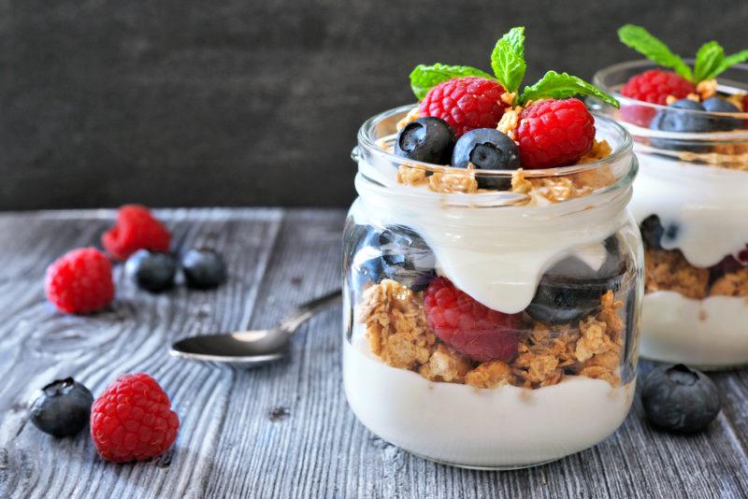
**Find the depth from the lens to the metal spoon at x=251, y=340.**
Depth: 0.43 metres.

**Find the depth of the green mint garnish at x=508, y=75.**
Depth: 0.37 metres.

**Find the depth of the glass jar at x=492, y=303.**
Depth: 0.34 metres.

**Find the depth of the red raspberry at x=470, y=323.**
Depth: 0.34 metres.

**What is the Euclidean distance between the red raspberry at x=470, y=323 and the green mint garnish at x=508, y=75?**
0.07 metres

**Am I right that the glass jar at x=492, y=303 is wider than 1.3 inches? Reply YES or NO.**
YES

